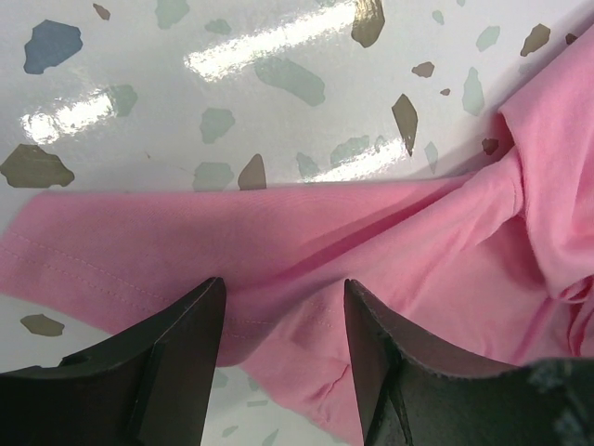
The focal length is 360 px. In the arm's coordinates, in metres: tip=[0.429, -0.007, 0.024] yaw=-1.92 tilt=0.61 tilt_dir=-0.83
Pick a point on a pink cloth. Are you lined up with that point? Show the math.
Pink cloth: pixel (278, 279)
Spot straight below the gripper: (276, 275)
Gap right in the picture ≈ 0.002 m
Gap up in the picture ≈ -0.002 m
Picture right, in the arm's axes = (cos(yaw), sin(yaw)) = (cos(-1.92), sin(-1.92)) = (-0.342, -0.940)
Picture up, in the arm's axes = (-sin(yaw), cos(yaw)) = (0.940, -0.342)
Move = gap right * picture right + gap up * picture up = 0.002 * (-0.342, -0.940) + (-0.002) * (0.940, -0.342) = (-0.003, -0.001) m
Target = tip + move = (0.429, -0.007) + (-0.003, -0.001) = (0.426, -0.008) m
Length of the move = sqrt((-0.003)^2 + (-0.001)^2) = 0.003 m
Lined up (within 0.02 m)? 0.003 < 0.02, so yes
